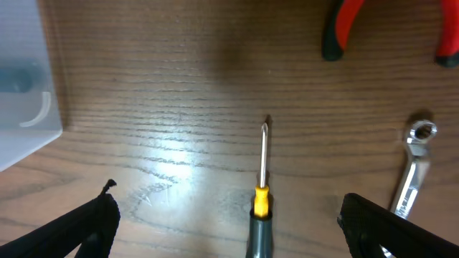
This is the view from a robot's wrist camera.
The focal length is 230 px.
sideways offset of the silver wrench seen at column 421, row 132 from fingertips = right: 13.4 cm
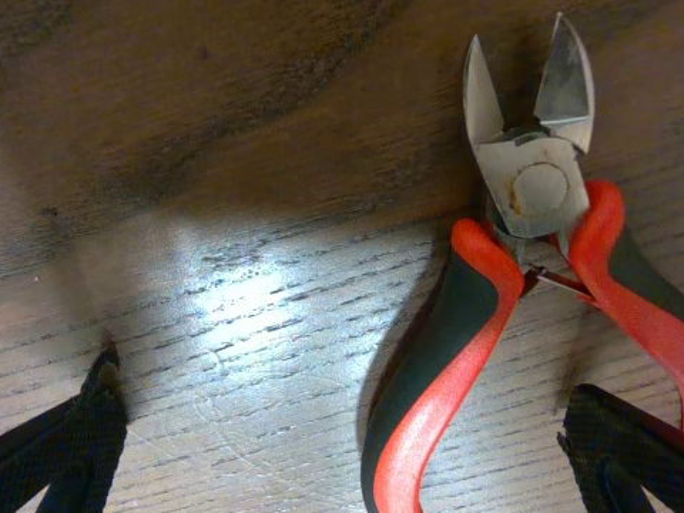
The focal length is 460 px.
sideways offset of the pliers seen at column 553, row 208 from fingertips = right: 3.1 cm
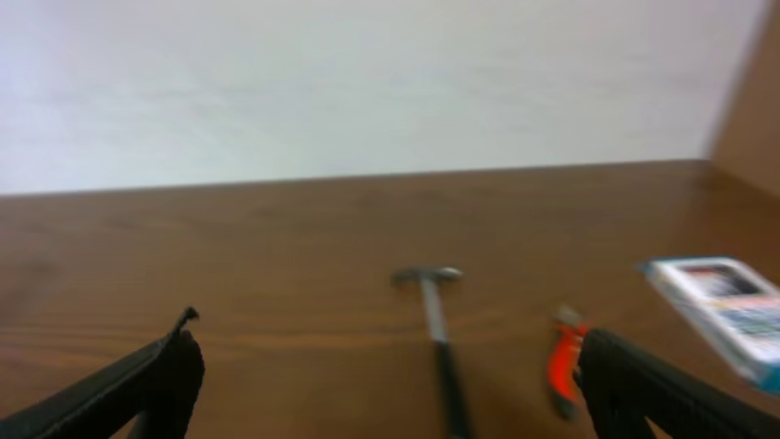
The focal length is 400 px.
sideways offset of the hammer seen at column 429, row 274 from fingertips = right: 4.1 cm
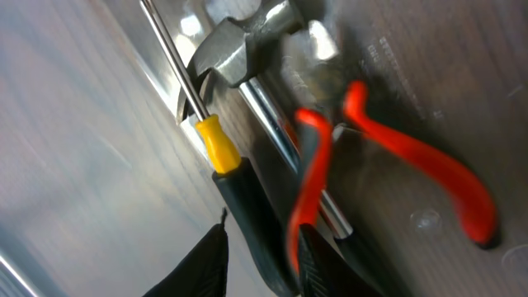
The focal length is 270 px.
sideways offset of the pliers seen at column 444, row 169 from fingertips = right: 7.2 cm
